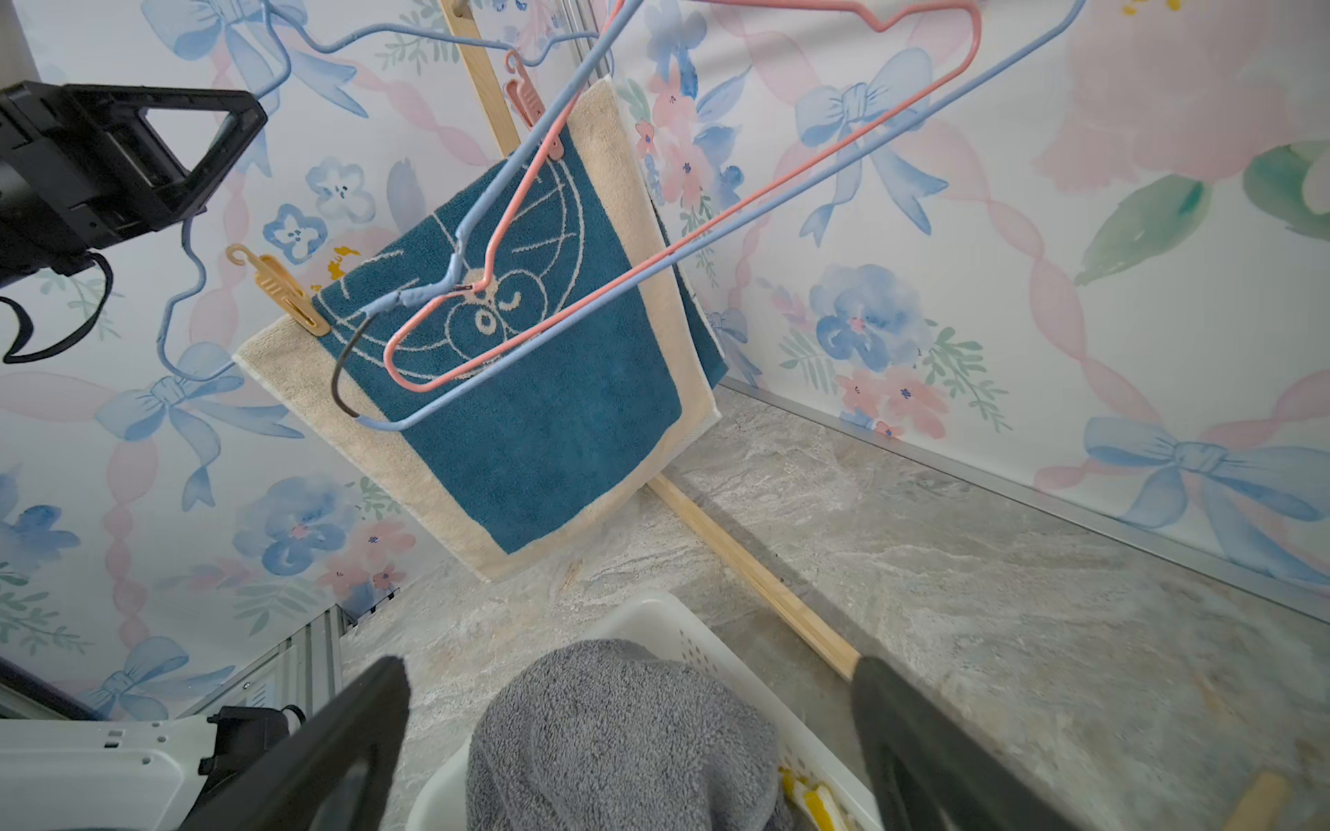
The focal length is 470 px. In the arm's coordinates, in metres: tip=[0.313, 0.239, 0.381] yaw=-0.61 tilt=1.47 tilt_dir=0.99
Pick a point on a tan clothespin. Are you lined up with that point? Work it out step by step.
Tan clothespin: pixel (283, 292)
Where the gripper would land if lowered vertically: below the picture
Offset right in the picture ≈ -0.260 m
Offset up in the picture ≈ 0.284 m
Picture right, in the arm's axes = (cos(yaw), sin(yaw)) = (cos(-0.61), sin(-0.61)) = (0.820, -0.573)
Picture up, in the arm's axes = (-sin(yaw), cos(yaw)) = (0.573, 0.820)
Move = offset right × picture right + offset up × picture up = -0.260 × (0.820, -0.573) + 0.284 × (0.573, 0.820) = (-0.050, 0.382) m
Target = tip + move = (0.313, 0.239) + (-0.050, 0.382) = (0.263, 0.621) m
Length of the move = √((-0.050)² + 0.382²) = 0.385 m
Lined up (within 0.02 m)? 0.385 ≥ 0.02, so no
